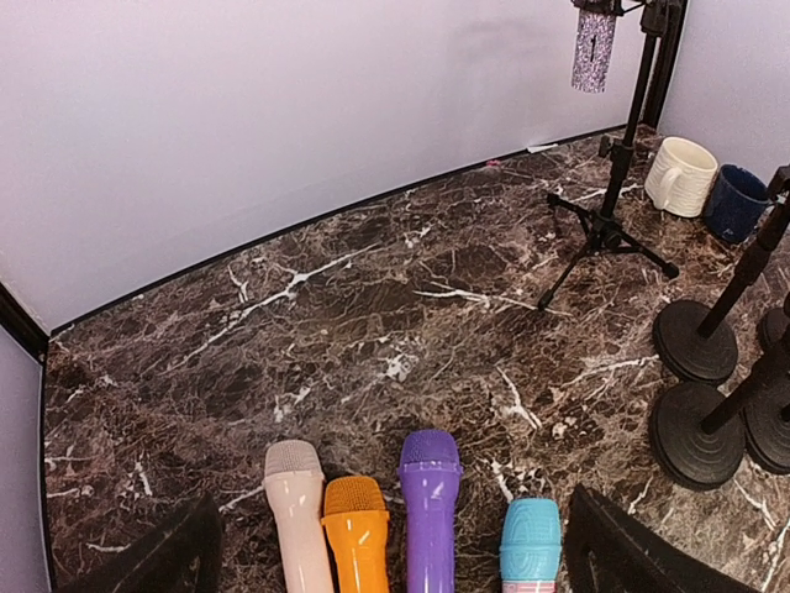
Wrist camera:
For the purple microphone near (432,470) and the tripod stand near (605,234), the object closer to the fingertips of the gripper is the purple microphone.
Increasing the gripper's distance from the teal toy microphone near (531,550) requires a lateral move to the left.
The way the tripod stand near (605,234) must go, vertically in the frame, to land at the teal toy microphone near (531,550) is down.
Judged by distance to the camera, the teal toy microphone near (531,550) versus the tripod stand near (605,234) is closer.
